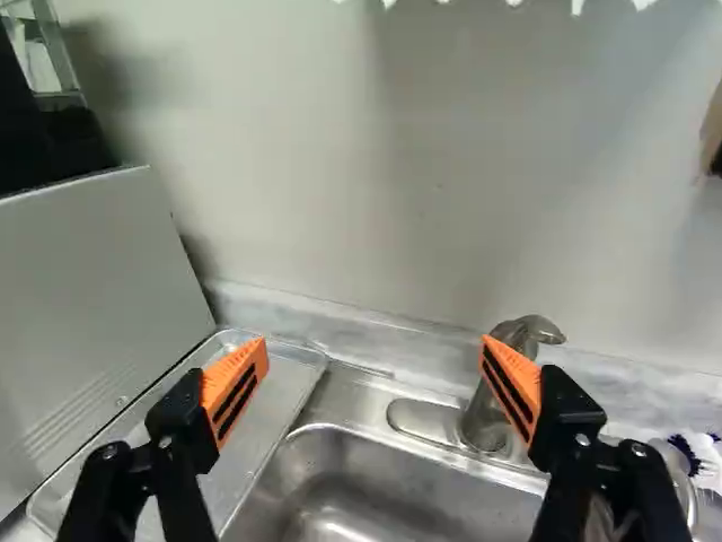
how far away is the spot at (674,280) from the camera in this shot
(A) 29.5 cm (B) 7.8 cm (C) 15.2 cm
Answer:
(A)
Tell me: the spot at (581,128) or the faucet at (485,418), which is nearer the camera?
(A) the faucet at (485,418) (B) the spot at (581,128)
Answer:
(B)
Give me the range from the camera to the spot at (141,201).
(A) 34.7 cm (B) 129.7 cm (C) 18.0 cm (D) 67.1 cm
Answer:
(A)
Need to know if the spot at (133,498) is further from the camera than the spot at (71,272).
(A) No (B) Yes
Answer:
(A)
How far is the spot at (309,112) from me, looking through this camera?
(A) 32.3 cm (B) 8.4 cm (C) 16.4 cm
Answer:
(A)
